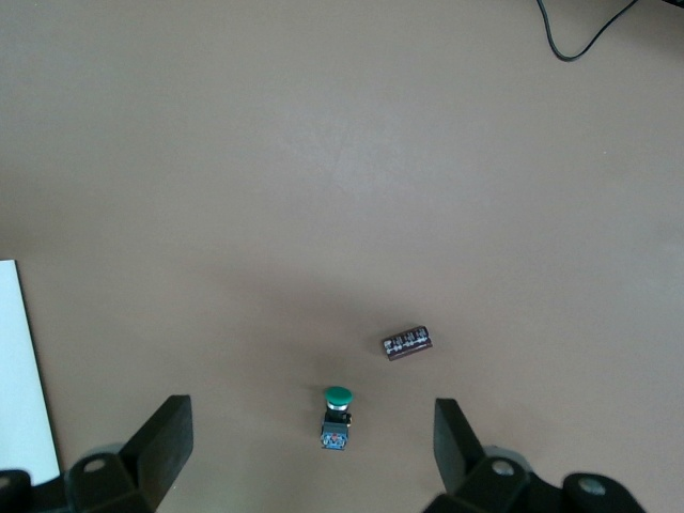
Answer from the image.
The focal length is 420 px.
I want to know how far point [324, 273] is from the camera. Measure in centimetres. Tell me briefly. The estimated depth of point [324, 273] from the camera is 56.7 centimetres.
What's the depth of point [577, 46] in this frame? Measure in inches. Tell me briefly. The distance from the camera to point [577, 46] is 20.9 inches.
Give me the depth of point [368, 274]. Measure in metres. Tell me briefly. Point [368, 274] lies at roughly 0.566 metres from the camera.
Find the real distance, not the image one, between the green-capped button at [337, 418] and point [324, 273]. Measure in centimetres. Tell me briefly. Measured in 3D, the distance from the green-capped button at [337, 418] to point [324, 273] is 19.8 centimetres.
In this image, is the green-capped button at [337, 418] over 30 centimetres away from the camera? Yep
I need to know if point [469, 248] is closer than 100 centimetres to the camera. Yep
